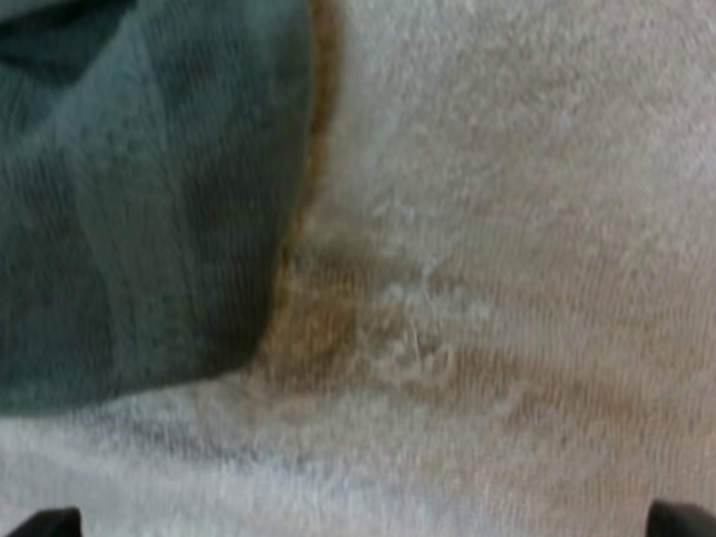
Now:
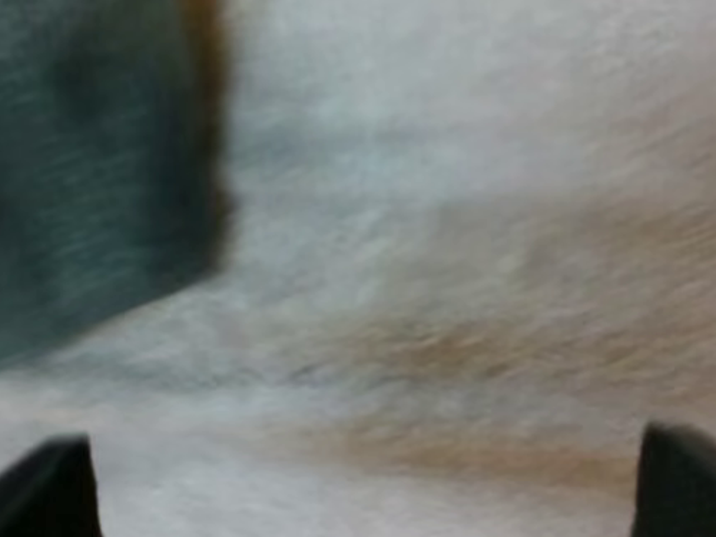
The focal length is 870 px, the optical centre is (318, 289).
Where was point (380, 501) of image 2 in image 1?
out of view
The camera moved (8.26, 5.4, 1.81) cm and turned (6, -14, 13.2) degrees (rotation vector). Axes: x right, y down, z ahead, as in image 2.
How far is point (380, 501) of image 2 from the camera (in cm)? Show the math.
Match in image 1: out of view, so can't triangulate
Depth by eye ≈ 24.9 cm
